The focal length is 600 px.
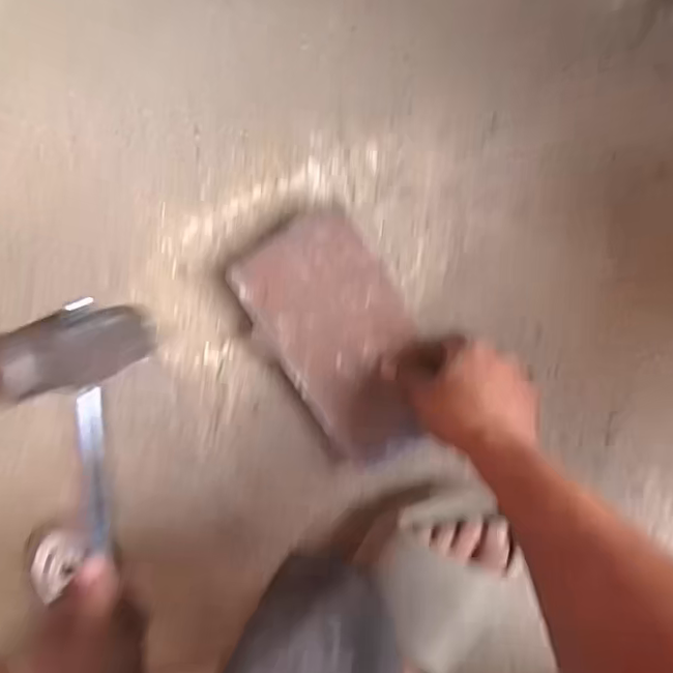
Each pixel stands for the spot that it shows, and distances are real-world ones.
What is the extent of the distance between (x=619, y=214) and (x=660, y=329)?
102mm

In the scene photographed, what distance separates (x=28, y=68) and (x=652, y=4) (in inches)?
21.80

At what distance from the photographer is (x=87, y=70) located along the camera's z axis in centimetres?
55.8

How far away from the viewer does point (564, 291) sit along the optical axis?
0.509 metres

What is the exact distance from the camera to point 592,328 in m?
0.507

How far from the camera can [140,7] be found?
55.1cm

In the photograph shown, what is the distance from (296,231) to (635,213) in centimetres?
28.4

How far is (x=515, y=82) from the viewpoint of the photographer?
0.507 metres

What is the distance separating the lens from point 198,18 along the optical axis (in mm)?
548

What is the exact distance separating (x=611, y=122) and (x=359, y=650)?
449 mm

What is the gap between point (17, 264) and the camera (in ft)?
1.892

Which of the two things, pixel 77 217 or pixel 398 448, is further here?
pixel 77 217

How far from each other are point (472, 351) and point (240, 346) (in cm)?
21.5

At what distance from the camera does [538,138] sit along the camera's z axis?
0.508 m

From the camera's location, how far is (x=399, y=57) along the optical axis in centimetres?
52.2

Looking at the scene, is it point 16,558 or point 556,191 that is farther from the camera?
point 16,558

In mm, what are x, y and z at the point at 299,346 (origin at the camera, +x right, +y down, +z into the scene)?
(-31, 8, 511)

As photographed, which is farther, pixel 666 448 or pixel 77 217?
pixel 77 217

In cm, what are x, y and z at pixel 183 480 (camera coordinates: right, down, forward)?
(-14.1, 13.3, 55.3)

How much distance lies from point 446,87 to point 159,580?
50.2 centimetres

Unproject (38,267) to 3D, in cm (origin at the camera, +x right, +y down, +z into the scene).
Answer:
(-28.3, -6.5, 57.0)
